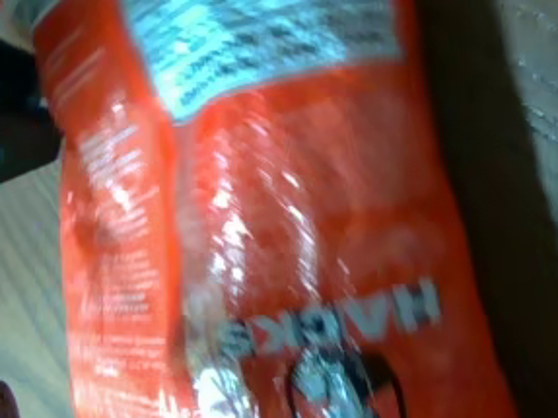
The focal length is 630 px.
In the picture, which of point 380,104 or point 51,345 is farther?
point 51,345

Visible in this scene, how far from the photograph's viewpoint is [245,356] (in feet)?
0.312

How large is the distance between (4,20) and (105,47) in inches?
4.00

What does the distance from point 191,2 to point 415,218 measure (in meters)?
0.048

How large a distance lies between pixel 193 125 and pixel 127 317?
0.042 metres

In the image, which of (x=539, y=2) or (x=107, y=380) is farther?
(x=107, y=380)

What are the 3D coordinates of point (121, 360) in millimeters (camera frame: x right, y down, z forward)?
(-30, 29, 122)

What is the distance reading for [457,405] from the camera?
8.7 centimetres

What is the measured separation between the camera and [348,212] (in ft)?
0.291

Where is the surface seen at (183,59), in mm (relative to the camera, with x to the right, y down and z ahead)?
(-15, -24, 99)

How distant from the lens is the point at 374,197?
0.088 metres

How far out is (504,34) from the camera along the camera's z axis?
0.324 ft

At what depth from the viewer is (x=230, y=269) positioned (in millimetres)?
96

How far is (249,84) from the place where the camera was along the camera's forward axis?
0.093 m

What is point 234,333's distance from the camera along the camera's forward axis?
9.6 cm

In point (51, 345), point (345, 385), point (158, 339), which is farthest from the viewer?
point (51, 345)

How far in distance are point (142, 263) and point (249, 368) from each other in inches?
1.25

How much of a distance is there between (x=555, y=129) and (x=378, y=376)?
0.046m

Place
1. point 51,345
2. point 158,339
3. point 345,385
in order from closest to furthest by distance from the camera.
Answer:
point 345,385 < point 158,339 < point 51,345

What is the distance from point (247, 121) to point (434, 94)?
1.36 inches

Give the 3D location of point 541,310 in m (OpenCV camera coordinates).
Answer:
(0.042, 0.016, 0.100)

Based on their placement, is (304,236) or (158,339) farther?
(158,339)

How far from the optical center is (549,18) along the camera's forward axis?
0.309ft
